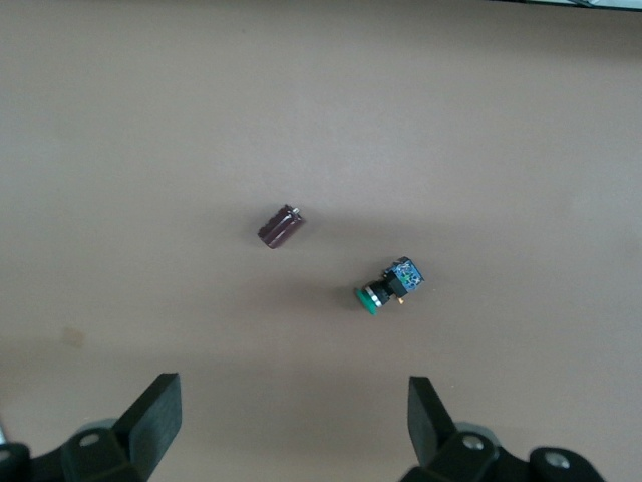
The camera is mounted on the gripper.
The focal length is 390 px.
From the camera, how far is point (105, 95) in centimetres?

46.9cm

What depth would a depth sensor at the camera report for point (56, 434) in centimetres?

53.3cm

What depth would a depth sensor at the camera report for point (622, 311) in centimetres?

49.9cm

Tell me the distance from the viewpoint to point (540, 153). [centimetres]

47.2cm

